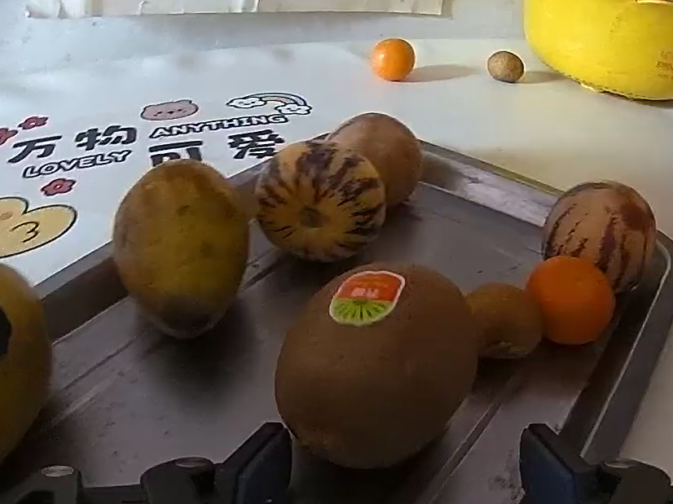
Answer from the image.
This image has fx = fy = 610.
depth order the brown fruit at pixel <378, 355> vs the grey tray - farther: The grey tray.
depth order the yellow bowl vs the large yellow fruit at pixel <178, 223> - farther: The yellow bowl.
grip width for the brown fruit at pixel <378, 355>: 2 in.
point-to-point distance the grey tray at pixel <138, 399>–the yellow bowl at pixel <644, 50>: 17 in.
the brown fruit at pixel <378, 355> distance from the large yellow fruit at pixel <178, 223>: 4 in.
